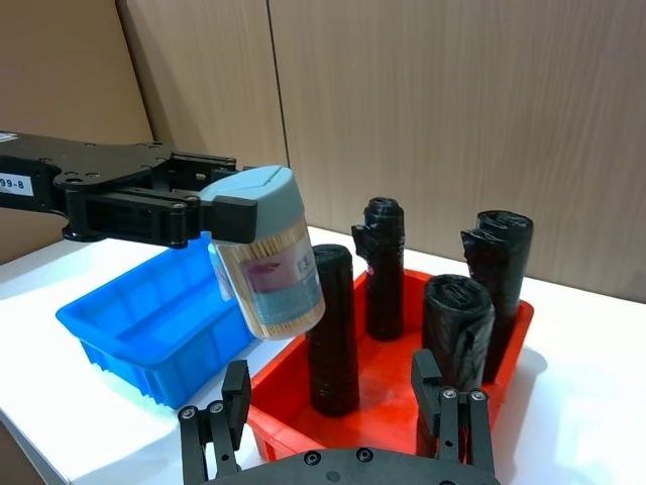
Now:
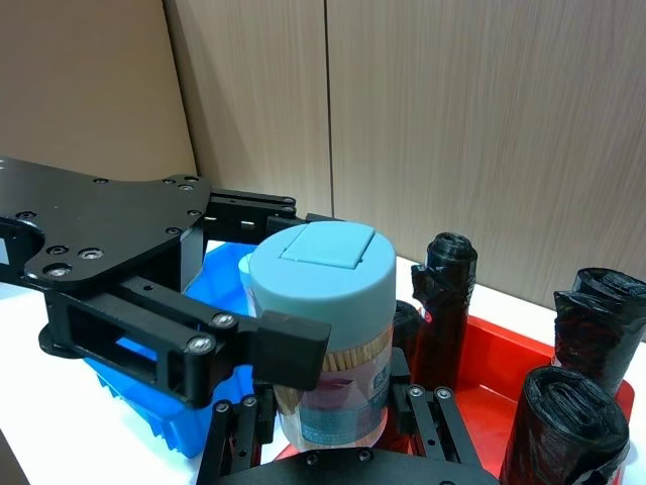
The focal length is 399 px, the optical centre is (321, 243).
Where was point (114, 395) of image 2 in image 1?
[103, 369]
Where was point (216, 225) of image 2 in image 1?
[177, 176]
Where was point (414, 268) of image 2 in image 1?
[354, 227]
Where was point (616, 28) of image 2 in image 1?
[502, 25]
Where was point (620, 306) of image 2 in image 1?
[506, 234]
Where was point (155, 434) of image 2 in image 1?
[143, 394]
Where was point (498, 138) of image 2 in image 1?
[425, 122]
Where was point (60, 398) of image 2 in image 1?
[52, 377]
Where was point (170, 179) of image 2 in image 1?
[141, 143]
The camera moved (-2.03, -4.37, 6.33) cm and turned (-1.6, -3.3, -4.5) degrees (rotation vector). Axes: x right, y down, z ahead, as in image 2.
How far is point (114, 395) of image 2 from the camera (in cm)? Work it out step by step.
In image 1: (103, 369)
Lens distortion: small
Corrected for the turn = (103, 369) rotated by (1.6, 3.3, 4.5) degrees = (125, 337)
Shift in y = 337 − 395 = -58 px
Pixels from centre = 337 − 243 = 94 px
Depth = (focal length × move down − pixels from centre × move ahead) ÷ shift = (399 × (-4.37) − 94 × 6.33) ÷ (-58) = (-1743.63 − 595.02) ÷ (-58) = -2338.65 ÷ (-58) = 40.3 cm
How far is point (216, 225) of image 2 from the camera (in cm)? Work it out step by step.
In image 1: (177, 176)
Lens distortion: small
Corrected for the turn = (177, 176) rotated by (1.6, 3.3, 4.5) degrees = (208, 156)
Shift in y = 156 − 225 = -69 px
Pixels from centre = 156 − 243 = -87 px
Depth = (focal length × move down − pixels from centre × move ahead) ÷ shift = (399 × (-4.37) − (-87) × 6.33) ÷ (-69) = (-1743.63 − (-550.71)) ÷ (-69) = -1192.92 ÷ (-69) = 17.3 cm
